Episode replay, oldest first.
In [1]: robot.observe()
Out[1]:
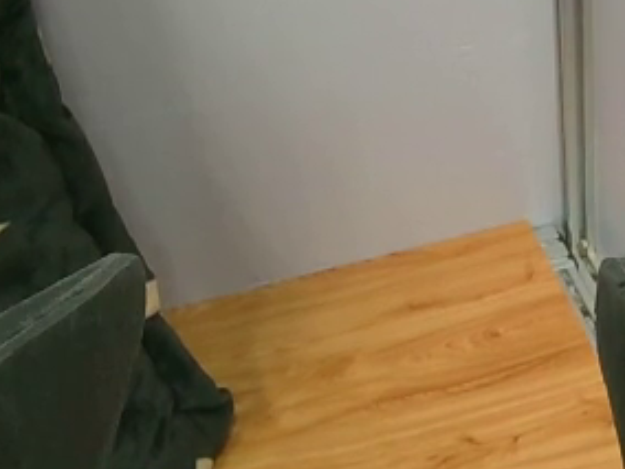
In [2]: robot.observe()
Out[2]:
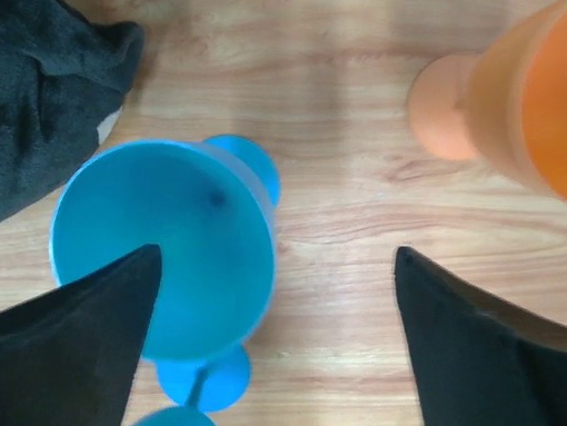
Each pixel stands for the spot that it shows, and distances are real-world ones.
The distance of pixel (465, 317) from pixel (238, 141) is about 10 inches.
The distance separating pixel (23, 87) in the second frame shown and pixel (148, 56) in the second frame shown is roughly 4 inches.
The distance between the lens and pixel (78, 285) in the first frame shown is 5 inches.
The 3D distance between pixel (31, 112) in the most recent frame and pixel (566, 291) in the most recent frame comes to 15 inches.
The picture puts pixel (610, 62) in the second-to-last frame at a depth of 29 inches.
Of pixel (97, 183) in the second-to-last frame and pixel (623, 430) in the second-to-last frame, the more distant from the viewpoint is pixel (97, 183) in the second-to-last frame.
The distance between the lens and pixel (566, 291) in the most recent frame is 13 inches.
